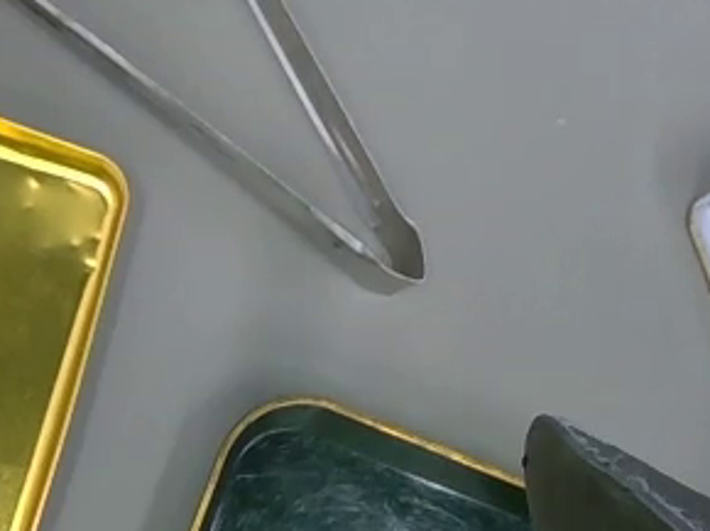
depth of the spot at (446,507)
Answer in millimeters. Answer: approx. 354 mm
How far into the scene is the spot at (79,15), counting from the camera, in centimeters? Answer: approx. 35.3 cm
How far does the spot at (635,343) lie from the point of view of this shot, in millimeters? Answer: approx. 401 mm
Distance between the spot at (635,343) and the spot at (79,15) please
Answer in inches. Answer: approx. 10.0 in
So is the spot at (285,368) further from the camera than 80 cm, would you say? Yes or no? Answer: no
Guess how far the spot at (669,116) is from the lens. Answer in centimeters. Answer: approx. 43.1 cm
